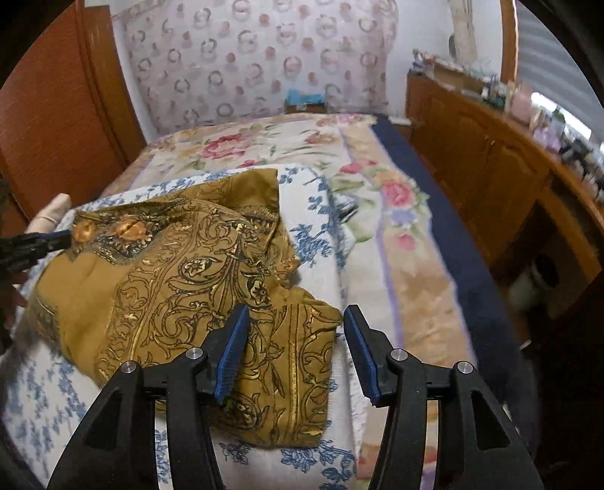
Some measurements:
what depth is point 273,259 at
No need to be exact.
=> 0.16 m
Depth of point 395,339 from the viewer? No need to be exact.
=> 0.37 m
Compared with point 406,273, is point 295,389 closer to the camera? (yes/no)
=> yes
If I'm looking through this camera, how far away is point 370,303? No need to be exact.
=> 0.43 m
